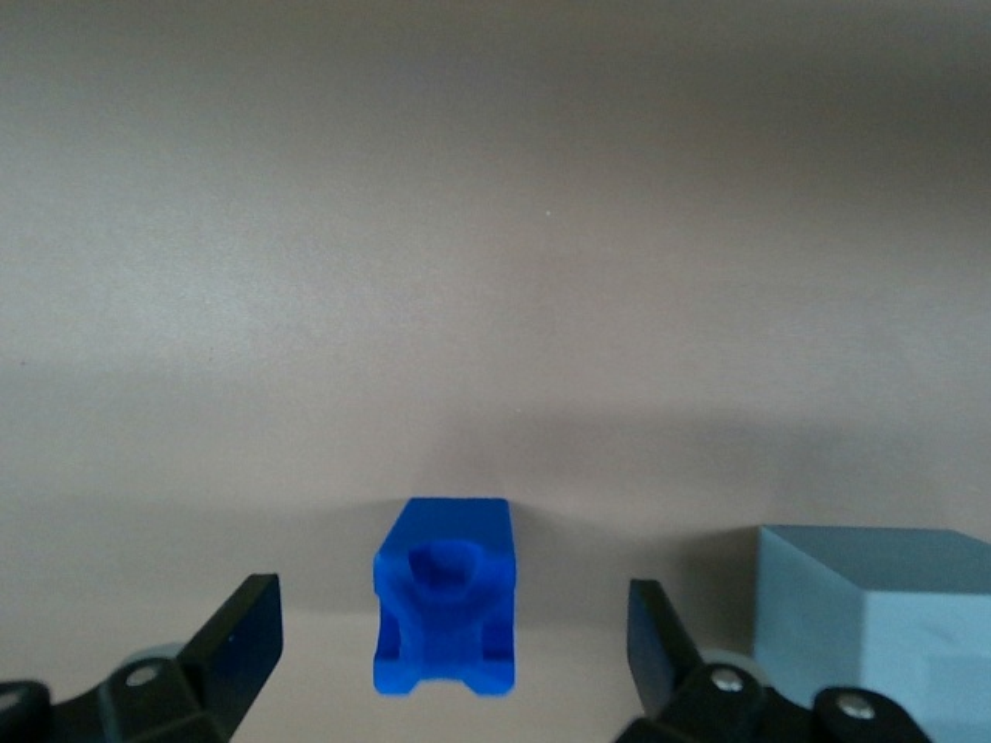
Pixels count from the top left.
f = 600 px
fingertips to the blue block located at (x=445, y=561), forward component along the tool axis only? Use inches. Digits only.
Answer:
1.5
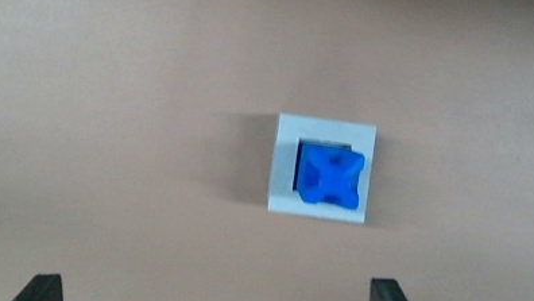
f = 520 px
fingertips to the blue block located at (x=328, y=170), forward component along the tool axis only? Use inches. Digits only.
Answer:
11.7
